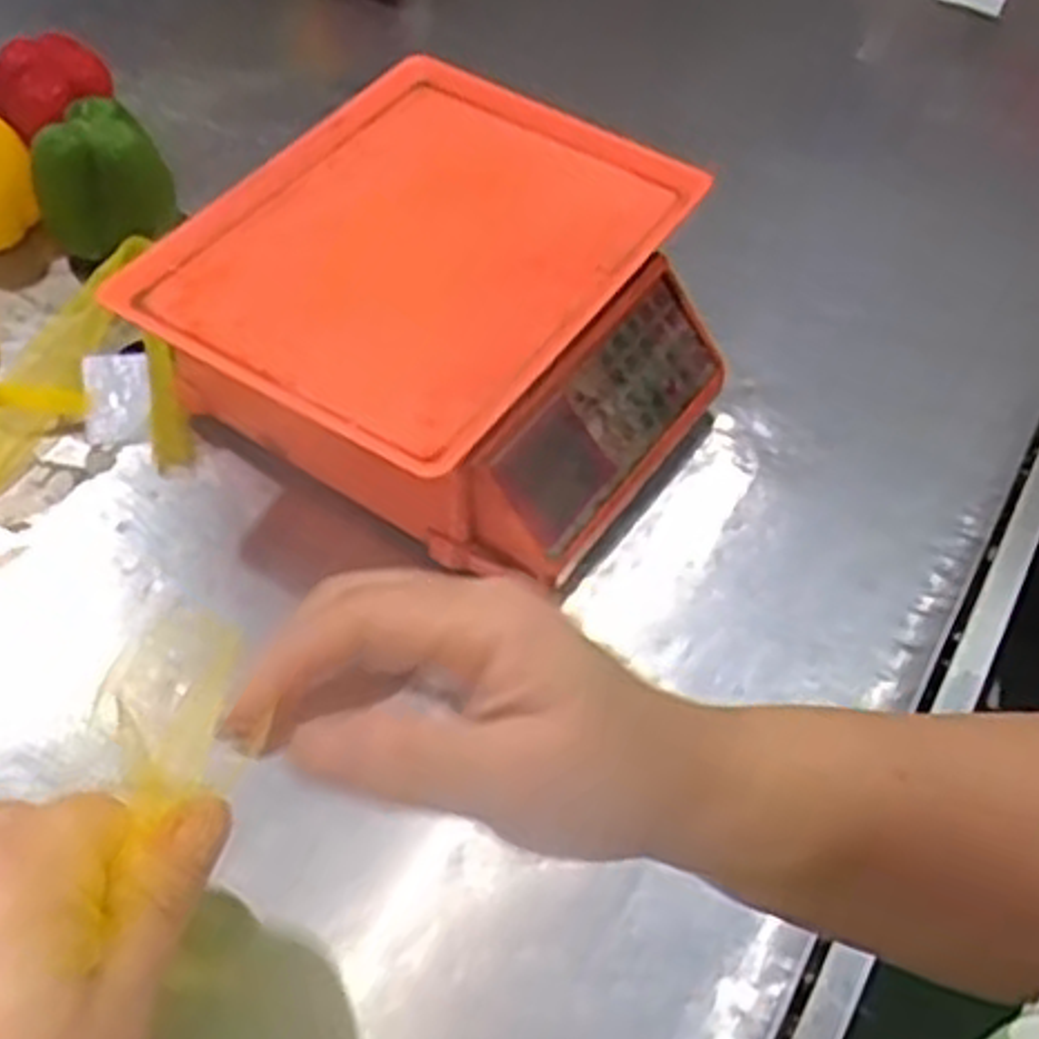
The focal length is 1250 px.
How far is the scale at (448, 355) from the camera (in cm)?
76.8
